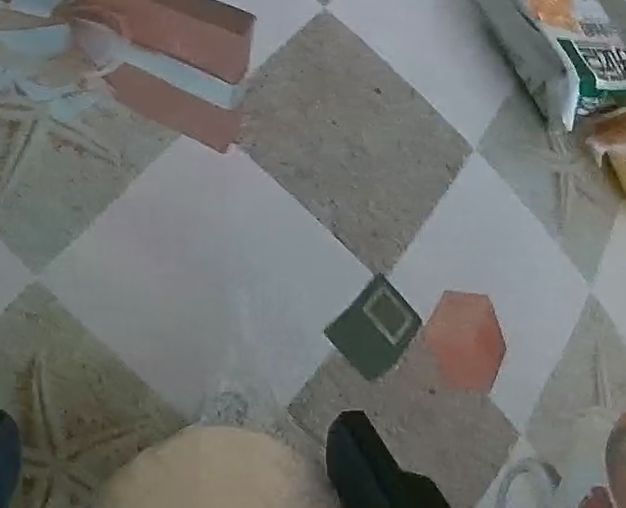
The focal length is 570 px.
the spot at (386, 42) depth (from camera) (centimetres): 18.0
camera-to-spot at (350, 404) distance (centimetres): 14.4
the spot at (156, 489) z-depth (centimetres): 10.4
the spot at (483, 176) depth beyond the spot at (346, 243) (centimetres): 2.6
depth at the spot at (554, 133) (centimetres): 20.1
range to the spot at (593, 384) (centimetres): 18.0
Distance (the spot at (346, 243), the spot at (554, 133)) (centimetres): 10.6
